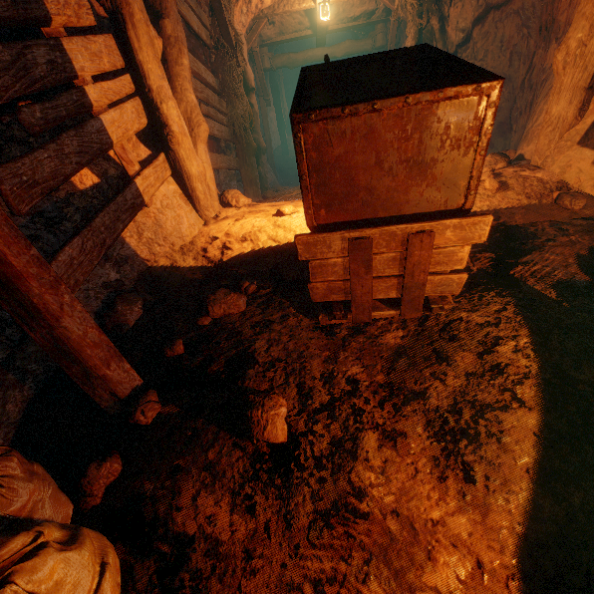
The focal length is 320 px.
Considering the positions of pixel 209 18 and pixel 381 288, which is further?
pixel 209 18

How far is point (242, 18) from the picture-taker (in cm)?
753

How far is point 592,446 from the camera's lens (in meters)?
1.63

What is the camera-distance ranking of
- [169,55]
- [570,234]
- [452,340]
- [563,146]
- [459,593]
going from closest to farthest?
1. [459,593]
2. [452,340]
3. [570,234]
4. [563,146]
5. [169,55]

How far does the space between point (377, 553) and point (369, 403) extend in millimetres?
759

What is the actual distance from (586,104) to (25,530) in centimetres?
519

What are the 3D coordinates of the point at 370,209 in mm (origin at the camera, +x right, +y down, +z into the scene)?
(460, -548, 2021)

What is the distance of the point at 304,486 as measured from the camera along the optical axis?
171 cm

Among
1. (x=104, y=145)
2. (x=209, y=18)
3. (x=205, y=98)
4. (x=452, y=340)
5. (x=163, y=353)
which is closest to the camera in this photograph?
(x=452, y=340)

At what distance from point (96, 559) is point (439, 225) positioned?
8.00 ft

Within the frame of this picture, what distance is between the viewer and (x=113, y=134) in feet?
8.86

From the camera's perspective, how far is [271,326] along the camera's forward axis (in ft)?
8.51

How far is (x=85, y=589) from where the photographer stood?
1290 mm

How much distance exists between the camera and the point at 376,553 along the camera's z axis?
1493 millimetres

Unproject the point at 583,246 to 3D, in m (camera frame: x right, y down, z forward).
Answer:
(2.53, -0.44, 2.85)

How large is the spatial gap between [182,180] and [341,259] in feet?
8.33

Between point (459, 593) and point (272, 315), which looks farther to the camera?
point (272, 315)

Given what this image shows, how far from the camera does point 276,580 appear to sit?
1484 millimetres

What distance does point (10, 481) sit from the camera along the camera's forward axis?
155cm

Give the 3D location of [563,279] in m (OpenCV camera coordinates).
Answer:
(2.12, -0.14, 2.57)

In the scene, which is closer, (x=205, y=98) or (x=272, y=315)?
(x=272, y=315)

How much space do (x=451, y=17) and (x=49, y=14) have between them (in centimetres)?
737

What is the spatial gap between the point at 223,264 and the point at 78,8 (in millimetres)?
2314
